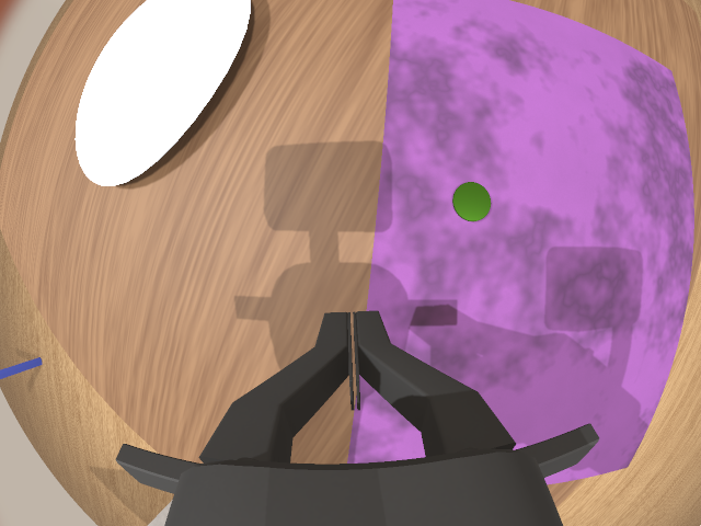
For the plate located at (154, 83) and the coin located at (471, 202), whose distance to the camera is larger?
The plate
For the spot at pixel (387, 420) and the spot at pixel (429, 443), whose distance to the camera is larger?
The spot at pixel (387, 420)
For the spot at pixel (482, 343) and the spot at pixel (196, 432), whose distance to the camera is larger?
The spot at pixel (196, 432)
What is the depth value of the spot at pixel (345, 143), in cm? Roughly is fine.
15 cm
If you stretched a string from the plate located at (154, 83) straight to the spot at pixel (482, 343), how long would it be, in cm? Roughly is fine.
28 cm
